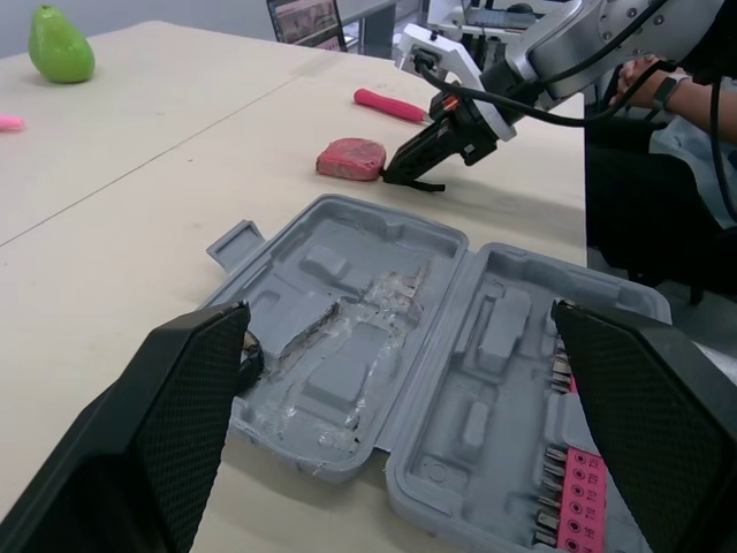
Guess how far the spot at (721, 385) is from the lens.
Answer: The camera is 6.3 centimeters from the spot at (721, 385).
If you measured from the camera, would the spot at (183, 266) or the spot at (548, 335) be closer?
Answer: It's the spot at (548, 335).
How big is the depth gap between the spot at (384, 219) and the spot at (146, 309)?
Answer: 5.8 centimeters more distance.
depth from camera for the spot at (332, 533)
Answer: 18.5 centimeters or so.
